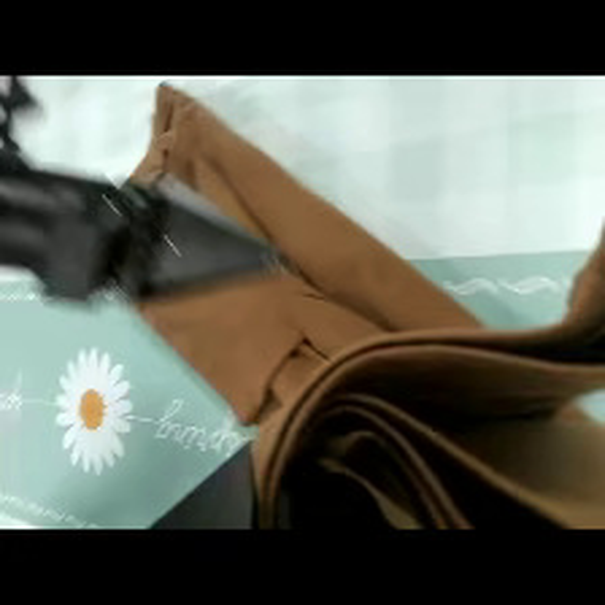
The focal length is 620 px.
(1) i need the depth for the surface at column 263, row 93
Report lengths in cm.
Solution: It's roughly 49.8 centimetres from the lens.
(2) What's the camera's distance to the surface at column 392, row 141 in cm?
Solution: The surface at column 392, row 141 sits about 42.4 centimetres away.
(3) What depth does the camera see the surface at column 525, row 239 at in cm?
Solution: 36.6 centimetres, roughly.
